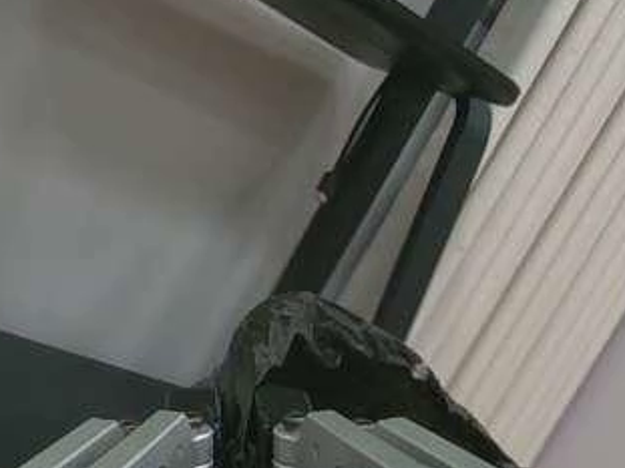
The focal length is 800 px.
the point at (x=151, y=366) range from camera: 104.2 centimeters
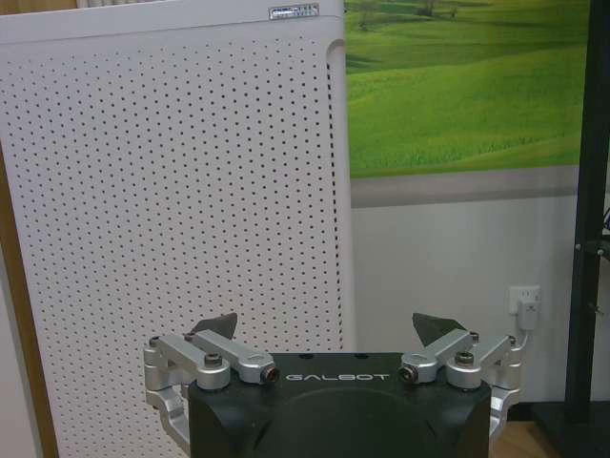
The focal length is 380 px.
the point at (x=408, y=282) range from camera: 111.8 centimeters
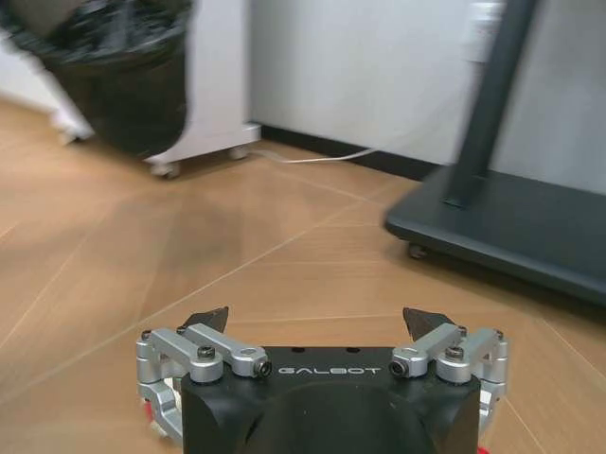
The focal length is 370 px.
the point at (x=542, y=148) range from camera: 83.3 centimeters
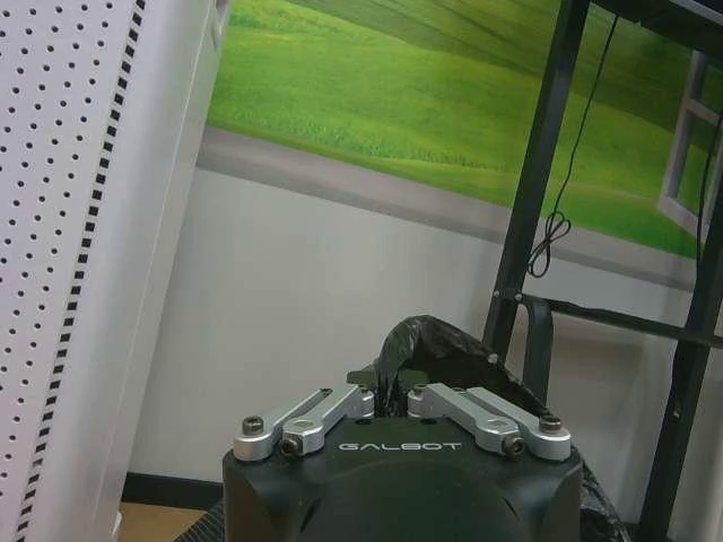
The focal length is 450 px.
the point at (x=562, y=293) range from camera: 106.9 centimeters
